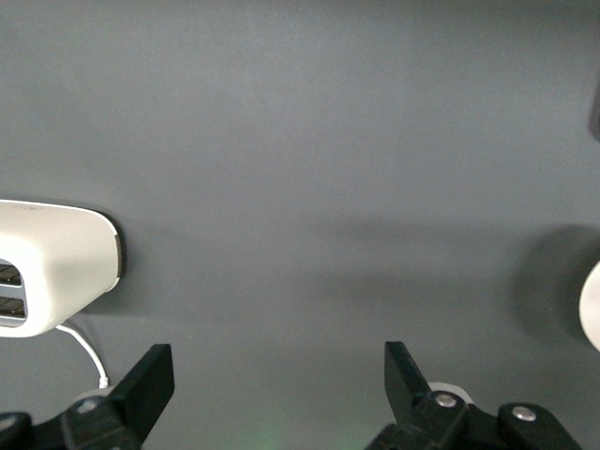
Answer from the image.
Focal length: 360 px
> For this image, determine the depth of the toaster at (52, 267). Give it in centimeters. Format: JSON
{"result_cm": 41.4}
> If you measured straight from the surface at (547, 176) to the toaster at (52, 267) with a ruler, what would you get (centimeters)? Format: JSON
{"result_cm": 64.1}
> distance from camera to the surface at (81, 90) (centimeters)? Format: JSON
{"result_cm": 50.2}
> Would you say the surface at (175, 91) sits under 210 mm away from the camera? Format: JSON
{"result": false}
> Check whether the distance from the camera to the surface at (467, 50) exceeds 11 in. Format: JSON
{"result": true}
